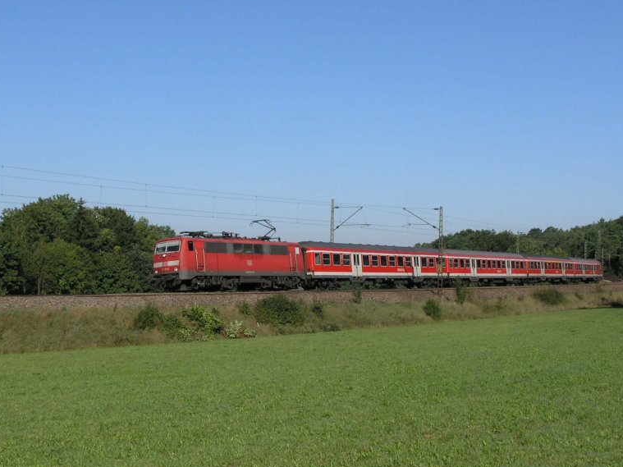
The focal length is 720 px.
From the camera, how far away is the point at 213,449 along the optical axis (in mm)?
10813

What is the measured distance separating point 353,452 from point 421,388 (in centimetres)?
706

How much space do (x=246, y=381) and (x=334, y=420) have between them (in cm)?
676

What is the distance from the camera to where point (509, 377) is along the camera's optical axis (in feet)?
60.6

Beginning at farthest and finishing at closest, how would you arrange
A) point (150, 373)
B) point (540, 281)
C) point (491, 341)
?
1. point (540, 281)
2. point (491, 341)
3. point (150, 373)

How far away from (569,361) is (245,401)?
11.3 metres

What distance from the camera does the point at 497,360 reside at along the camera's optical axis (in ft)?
75.3

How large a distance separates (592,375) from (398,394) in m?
5.53

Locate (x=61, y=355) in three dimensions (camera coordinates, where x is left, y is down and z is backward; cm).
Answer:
(974, 478, -2816)

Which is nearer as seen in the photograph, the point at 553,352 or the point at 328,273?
the point at 553,352

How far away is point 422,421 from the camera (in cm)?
1264

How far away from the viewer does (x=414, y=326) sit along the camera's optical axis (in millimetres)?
45371

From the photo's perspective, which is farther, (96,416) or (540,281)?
(540,281)

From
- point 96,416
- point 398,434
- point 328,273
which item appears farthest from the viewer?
point 328,273

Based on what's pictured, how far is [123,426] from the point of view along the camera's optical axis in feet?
42.9

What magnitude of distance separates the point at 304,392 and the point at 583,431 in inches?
283

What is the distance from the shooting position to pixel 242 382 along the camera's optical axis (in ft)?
62.5

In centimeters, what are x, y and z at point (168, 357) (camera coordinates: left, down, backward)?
(541, 470, -2725)

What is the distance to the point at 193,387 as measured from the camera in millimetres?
18421

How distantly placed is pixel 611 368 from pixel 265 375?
9653 millimetres

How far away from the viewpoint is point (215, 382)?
19476 millimetres

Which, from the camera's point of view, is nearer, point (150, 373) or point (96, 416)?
point (96, 416)

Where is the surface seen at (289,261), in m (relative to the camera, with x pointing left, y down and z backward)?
(1.40, 1.78, -45.59)
